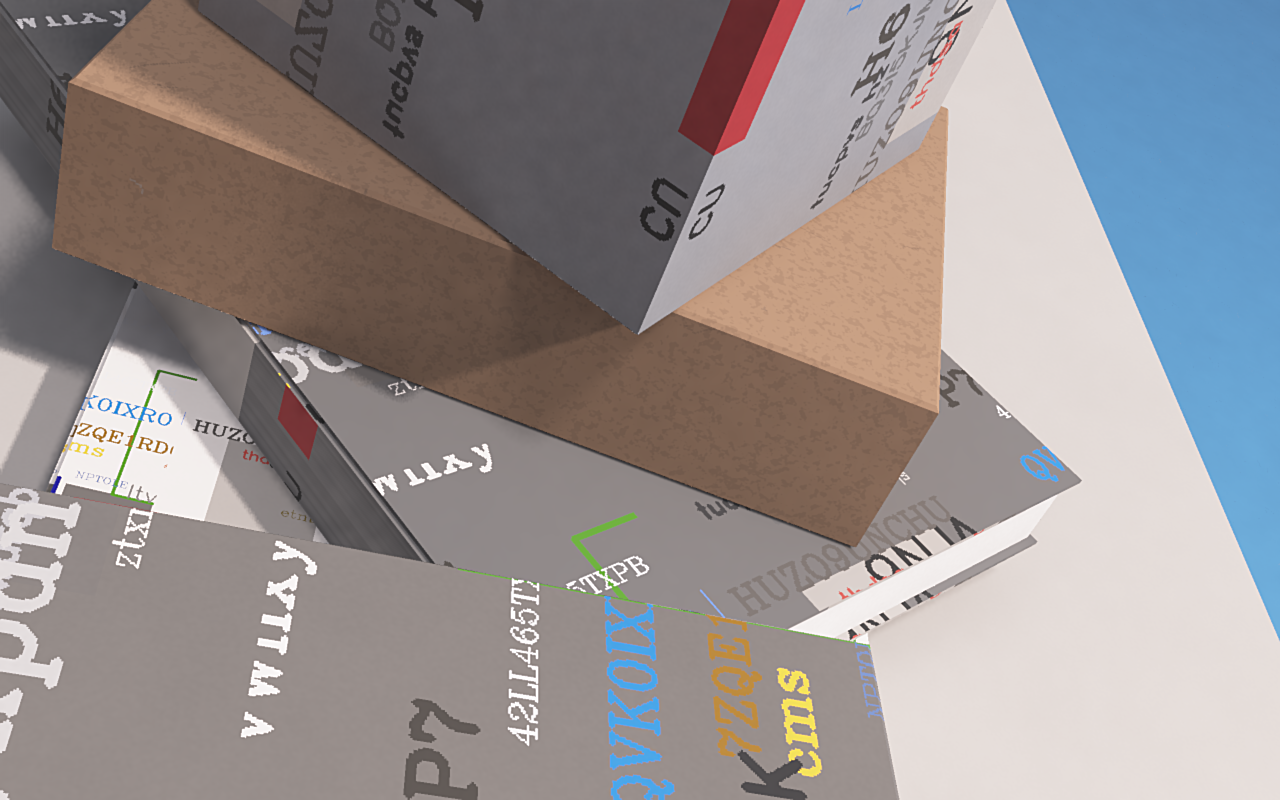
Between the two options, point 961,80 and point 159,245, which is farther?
point 961,80

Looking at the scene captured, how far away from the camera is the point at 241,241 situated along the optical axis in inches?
10.75

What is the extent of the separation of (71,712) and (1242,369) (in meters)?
1.730

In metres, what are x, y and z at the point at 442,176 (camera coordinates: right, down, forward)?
(-0.034, -0.038, 0.266)

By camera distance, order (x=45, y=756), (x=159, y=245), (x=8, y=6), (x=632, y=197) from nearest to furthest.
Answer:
(x=45, y=756) → (x=632, y=197) → (x=159, y=245) → (x=8, y=6)

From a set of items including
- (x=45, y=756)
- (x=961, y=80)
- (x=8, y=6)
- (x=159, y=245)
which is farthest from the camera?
(x=961, y=80)

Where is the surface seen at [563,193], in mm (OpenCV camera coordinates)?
(-12, -34, 253)

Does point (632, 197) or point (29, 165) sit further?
point (29, 165)

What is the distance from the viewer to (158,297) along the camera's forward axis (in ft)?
1.011

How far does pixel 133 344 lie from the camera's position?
0.988 ft

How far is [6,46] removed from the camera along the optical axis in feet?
1.095

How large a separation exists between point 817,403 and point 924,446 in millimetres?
59

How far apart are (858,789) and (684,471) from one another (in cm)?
11.5

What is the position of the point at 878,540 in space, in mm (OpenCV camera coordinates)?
(46, 27, 297)

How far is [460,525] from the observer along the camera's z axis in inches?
10.44

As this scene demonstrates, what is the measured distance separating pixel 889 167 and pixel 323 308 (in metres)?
0.123

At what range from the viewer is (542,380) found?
0.281 metres

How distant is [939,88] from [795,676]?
0.168 m

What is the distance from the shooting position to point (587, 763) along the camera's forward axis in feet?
0.556

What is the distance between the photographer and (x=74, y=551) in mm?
168

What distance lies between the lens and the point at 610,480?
0.936 feet

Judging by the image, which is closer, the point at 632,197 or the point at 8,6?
the point at 632,197
